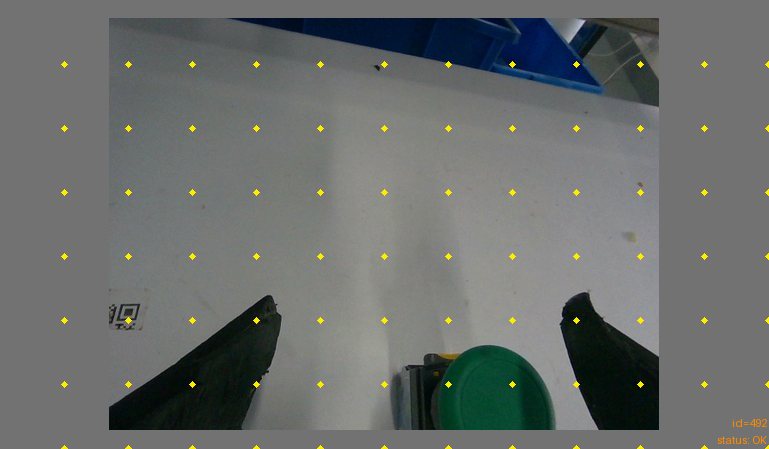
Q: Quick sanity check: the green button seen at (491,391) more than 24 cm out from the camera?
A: no
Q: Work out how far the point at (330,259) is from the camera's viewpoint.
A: about 18.5 cm
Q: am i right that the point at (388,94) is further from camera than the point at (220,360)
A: yes
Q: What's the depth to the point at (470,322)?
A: about 18.7 cm
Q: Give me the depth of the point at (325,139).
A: about 22.3 cm
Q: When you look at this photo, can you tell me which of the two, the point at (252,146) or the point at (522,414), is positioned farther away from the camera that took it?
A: the point at (252,146)
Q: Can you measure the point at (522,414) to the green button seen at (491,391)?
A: about 1.0 cm
